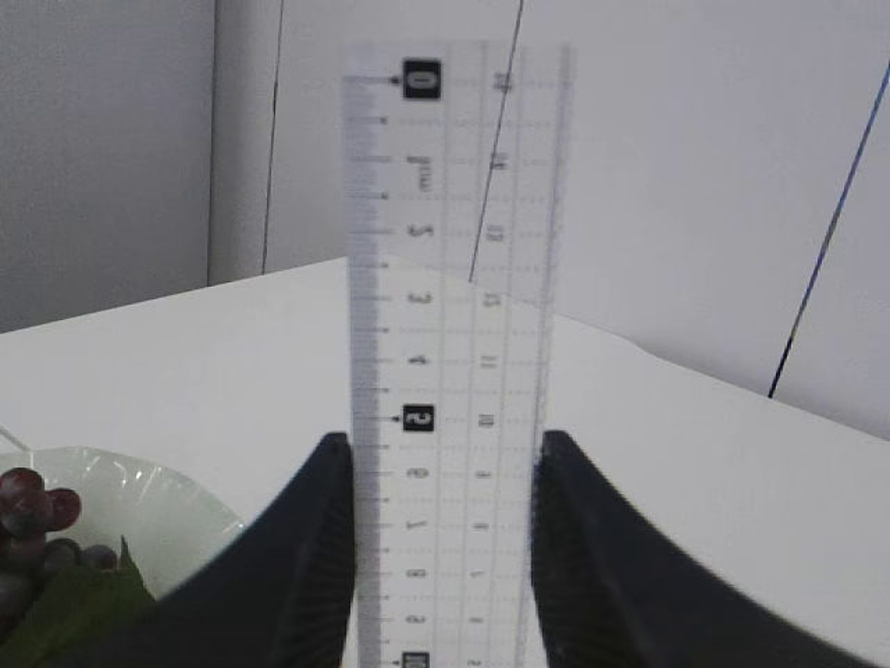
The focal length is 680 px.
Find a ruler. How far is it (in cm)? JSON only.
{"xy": [455, 132], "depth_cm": 9.4}
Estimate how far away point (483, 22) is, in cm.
86.6
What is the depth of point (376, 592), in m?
0.12
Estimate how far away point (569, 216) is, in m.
0.86
